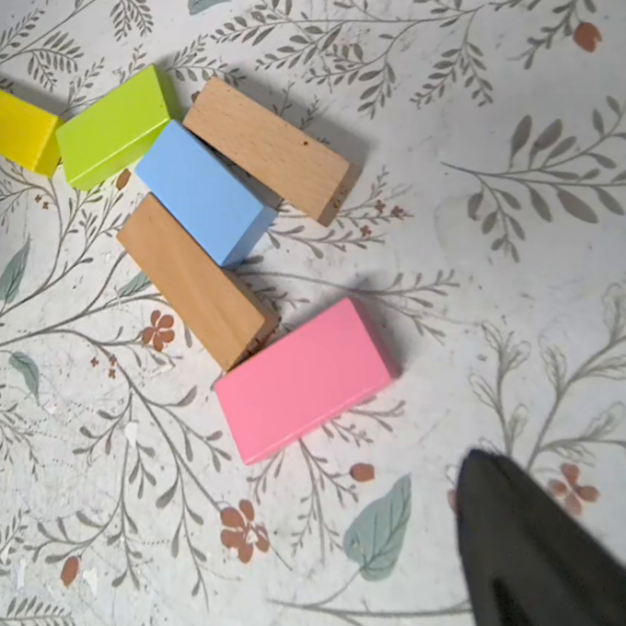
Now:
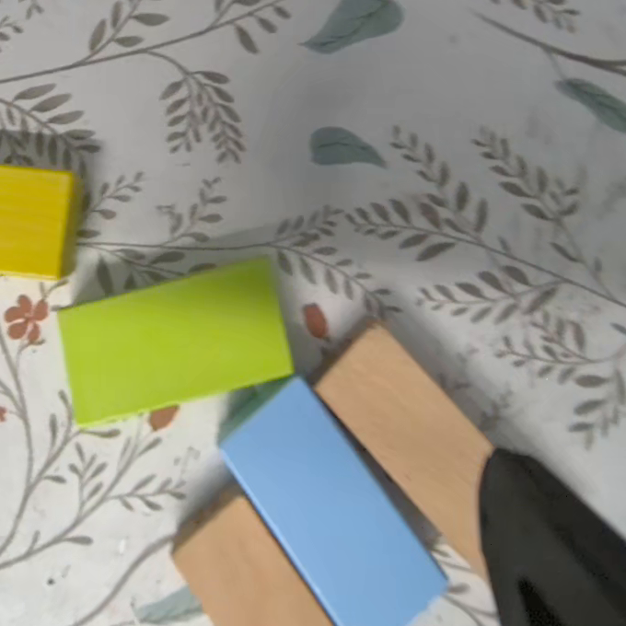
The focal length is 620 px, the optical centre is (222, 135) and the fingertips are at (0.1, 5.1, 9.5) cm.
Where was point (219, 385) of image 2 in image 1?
[134, 138]
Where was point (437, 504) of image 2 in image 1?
[274, 177]
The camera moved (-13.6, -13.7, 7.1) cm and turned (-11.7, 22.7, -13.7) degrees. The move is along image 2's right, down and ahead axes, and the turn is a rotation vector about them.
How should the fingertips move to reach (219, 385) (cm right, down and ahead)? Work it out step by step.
Same point in image 1: (134, 138)
Lens distortion: small
Corrected for the turn = (134, 138) rotated by (11.7, -22.7, 13.7) degrees = (-133, -59)
Parallax in y = -59 - 385 = -444 px
Pixels from centre = -59 - 135 = -194 px
Depth = (focal length * move down - pixels from centre * move ahead) / parallax = (620 * (-13.7) - (-194) * 7.1) / (-444) = (-8494 - (-1377.4)) / (-444) = -7116.6 / (-444) = 16.0 cm
Right of the camera ~ -0.1 cm
Down from the camera ~ 6.0 cm
From the fingertips = (right, down, depth) - fingertips = (-0.1, 6.0, 16.0) - (0.1, 5.1, 9.5) = (-0.2, 0.9, 6.5) cm
Between the fingers? no
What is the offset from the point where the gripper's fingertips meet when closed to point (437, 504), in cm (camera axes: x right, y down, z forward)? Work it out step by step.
Same point in image 1: (274, 177)
Lens distortion: small
Corrected for the turn = (274, 177) rotated by (11.7, -22.7, 13.7) degrees = (26, 29)
Parallax in y = 29 - 504 = -475 px
Pixels from centre = 29 - 135 = -106 px
Depth = (focal length * move down - pixels from centre * move ahead) / parallax = (620 * (-13.7) - (-106) * 7.1) / (-475) = (-8494 - (-752.6)) / (-475) = -7741.4 / (-475) = 16.3 cm
Right of the camera ~ 5.7 cm
Down from the camera ~ 9.1 cm
From the fingertips = (right, down, depth) - fingertips = (5.7, 9.1, 16.3) - (0.1, 5.1, 9.5) = (5.6, 4.0, 6.8) cm
Between the fingers? no
